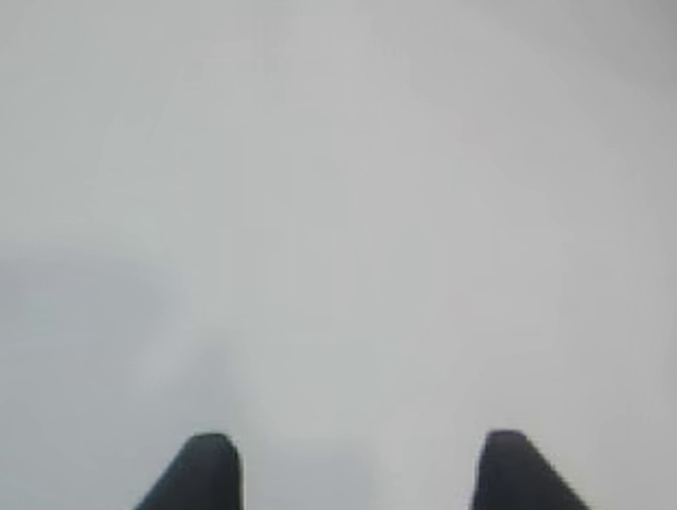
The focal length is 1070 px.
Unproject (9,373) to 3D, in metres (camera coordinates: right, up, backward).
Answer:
(-0.127, -0.046, -0.417)

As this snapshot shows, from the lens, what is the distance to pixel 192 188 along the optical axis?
459 mm

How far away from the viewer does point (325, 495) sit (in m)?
0.369

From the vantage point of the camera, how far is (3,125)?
49.7cm

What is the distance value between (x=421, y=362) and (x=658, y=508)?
95 mm

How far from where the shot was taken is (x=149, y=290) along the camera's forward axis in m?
0.430

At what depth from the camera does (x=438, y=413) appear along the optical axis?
0.382 metres

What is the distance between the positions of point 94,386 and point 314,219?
0.360 ft

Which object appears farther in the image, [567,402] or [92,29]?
[92,29]

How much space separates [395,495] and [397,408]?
0.033 meters

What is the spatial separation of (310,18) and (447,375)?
205 mm

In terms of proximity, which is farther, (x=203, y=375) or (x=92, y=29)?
(x=92, y=29)

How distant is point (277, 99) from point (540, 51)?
0.394 ft

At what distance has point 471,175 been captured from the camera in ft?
1.448

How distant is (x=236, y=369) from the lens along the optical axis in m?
0.403

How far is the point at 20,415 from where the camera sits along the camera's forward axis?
0.405m

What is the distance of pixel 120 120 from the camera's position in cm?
48.8

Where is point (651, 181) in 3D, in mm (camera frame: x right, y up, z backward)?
(125, 29, -426)

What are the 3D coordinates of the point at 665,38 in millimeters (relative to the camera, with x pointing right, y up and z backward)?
(144, 95, -471)

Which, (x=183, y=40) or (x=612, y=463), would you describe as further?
(x=183, y=40)

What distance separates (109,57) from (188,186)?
0.097 meters
